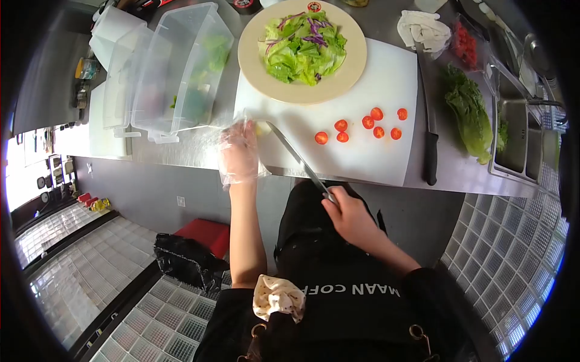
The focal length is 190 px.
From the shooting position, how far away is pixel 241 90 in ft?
1.20

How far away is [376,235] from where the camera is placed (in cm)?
29.3

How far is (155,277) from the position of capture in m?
0.93

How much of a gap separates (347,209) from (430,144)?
0.896ft

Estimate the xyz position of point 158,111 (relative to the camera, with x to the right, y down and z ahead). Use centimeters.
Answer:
(-35.3, -17.0, 38.7)

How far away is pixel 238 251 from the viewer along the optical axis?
320 millimetres

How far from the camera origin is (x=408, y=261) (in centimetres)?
28.1

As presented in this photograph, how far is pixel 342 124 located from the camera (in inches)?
13.65

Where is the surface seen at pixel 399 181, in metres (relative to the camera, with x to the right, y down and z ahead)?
(0.246, 0.015, 0.369)

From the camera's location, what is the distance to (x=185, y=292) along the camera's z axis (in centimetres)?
95.1

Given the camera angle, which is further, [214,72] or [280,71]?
[214,72]

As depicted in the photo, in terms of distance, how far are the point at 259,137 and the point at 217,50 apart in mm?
257

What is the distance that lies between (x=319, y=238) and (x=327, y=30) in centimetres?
45.5

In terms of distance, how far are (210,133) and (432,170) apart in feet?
1.80

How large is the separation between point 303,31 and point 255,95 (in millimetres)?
167

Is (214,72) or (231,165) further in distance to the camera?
(214,72)

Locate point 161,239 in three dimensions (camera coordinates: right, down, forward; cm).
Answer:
(-89.2, 44.8, 100.3)

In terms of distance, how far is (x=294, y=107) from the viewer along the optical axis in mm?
358

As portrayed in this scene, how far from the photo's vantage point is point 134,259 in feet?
3.35

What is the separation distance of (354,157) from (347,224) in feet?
0.48
